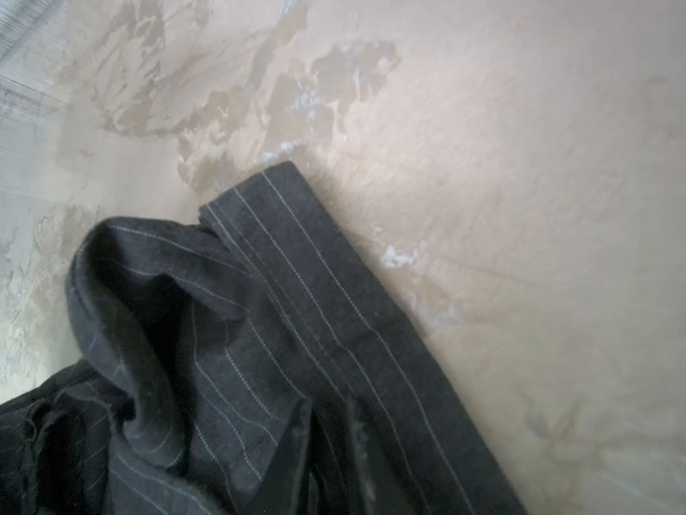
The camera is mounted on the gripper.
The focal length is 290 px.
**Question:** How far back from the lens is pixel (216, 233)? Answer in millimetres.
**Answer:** Looks like 101 mm.

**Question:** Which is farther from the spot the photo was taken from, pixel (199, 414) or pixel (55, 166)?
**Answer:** I'd go with pixel (55, 166).

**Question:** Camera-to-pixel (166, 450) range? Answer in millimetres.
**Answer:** Looks like 97 mm.

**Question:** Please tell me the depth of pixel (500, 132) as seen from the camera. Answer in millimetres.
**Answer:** The camera is 88 mm from pixel (500, 132).

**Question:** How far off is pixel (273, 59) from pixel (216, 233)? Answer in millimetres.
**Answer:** Straight line: 86 mm.

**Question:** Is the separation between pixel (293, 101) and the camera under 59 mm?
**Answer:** No.

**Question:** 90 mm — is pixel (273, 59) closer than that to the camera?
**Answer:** No.

